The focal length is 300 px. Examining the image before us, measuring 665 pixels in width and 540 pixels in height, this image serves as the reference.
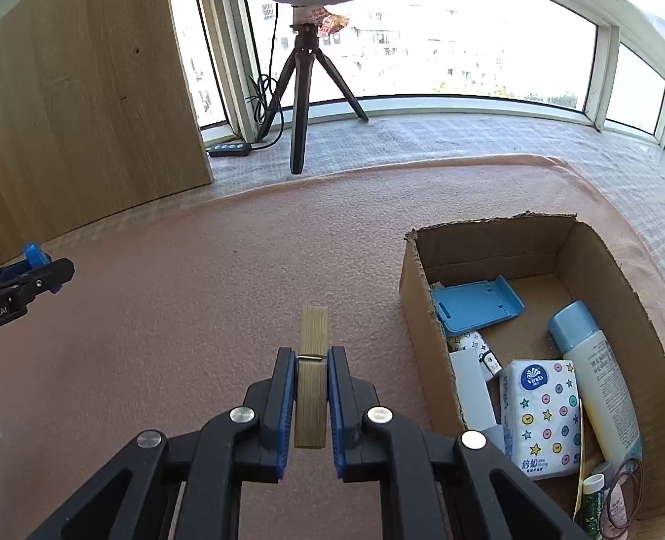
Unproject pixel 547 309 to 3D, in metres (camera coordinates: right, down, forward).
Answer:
(0.178, 0.031, 0.204)

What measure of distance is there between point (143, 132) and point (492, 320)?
42.0 centimetres

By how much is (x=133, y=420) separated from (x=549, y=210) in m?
0.464

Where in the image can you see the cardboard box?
(413, 311)

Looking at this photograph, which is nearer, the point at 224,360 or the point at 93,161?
the point at 224,360

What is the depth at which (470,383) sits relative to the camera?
141 millimetres

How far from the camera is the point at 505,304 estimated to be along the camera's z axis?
20.4 centimetres

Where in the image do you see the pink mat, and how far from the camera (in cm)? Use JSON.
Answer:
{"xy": [191, 311], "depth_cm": 23.3}

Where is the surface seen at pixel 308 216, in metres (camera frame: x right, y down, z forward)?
(-0.024, -0.053, 0.301)

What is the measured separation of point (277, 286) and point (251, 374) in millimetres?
77

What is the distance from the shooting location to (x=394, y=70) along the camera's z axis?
460 mm

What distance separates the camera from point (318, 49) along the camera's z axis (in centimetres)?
32.1

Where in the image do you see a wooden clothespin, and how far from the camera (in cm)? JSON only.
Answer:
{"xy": [312, 370], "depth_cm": 11.2}

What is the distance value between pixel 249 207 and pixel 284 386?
26.5 centimetres

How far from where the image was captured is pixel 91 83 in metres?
0.236

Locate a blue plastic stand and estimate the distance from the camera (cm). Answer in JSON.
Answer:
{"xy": [477, 304], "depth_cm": 19.9}

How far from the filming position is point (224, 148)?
0.416 meters

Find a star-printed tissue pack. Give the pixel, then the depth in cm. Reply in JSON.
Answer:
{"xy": [543, 417], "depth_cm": 12.7}

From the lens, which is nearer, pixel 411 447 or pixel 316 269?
pixel 411 447

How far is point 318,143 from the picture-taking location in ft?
1.377

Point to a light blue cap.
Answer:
(573, 326)

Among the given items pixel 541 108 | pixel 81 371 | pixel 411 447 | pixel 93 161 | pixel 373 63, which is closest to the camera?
pixel 411 447

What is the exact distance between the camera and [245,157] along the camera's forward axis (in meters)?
0.412
